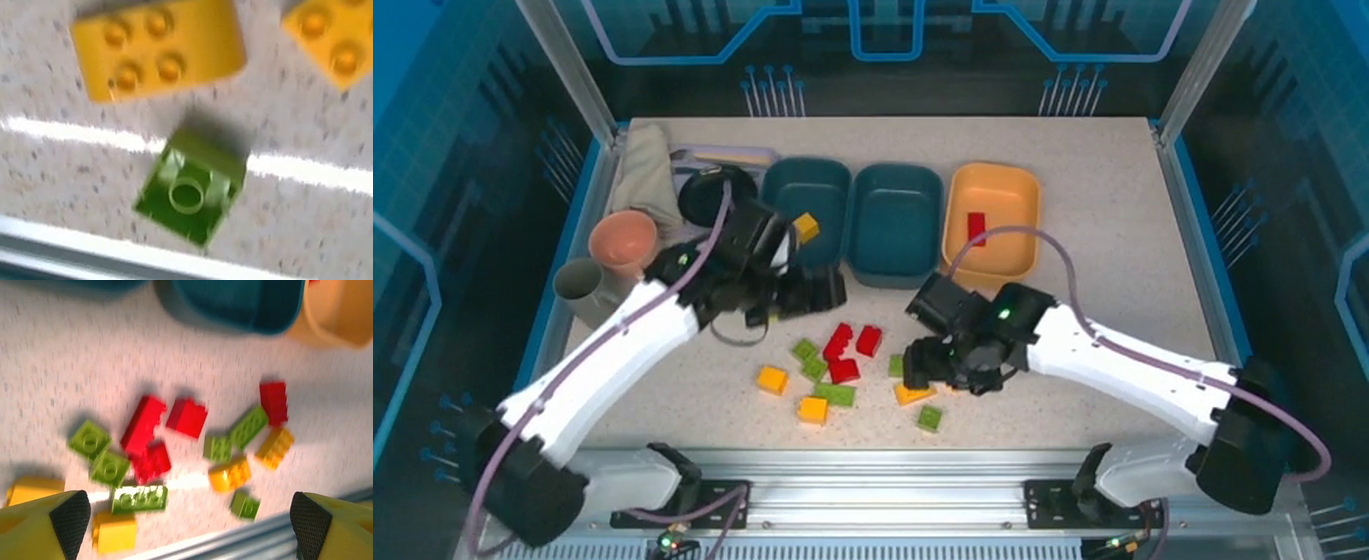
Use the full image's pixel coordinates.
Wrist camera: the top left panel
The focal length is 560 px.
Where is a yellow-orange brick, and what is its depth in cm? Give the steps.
Pixel: (158, 41)
Edges: (80, 67), (240, 27)
Apparent size = sqrt((240 - 80)^2 + (67 - 27)^2) = 165 px
True size: about 6.1 cm
Depth = focal length * true size / apparent size = 560 * 6.1 / 165 = 20.7 cm
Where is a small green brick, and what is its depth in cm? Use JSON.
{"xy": [191, 189], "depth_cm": 20.6}
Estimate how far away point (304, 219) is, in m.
0.220
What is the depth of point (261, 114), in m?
0.213
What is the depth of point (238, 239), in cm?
22.9
